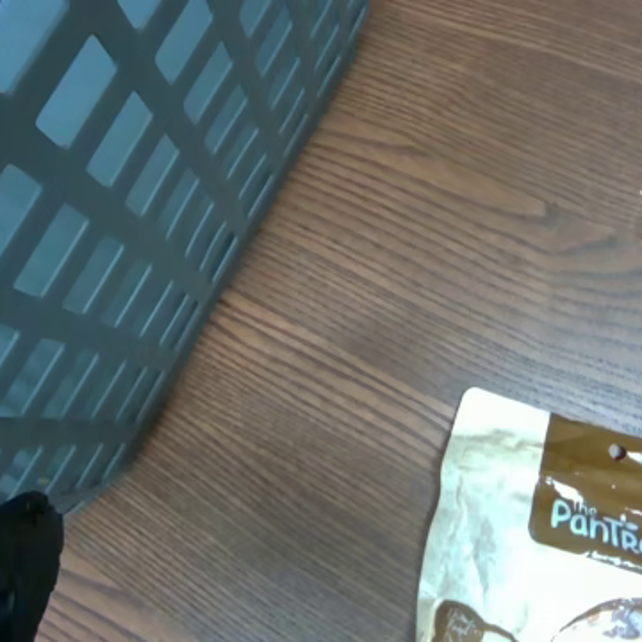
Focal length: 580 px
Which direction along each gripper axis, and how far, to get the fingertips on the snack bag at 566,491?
3.8 inches right, 4.5 inches down and 5.3 inches forward.
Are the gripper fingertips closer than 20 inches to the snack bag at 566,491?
Yes.
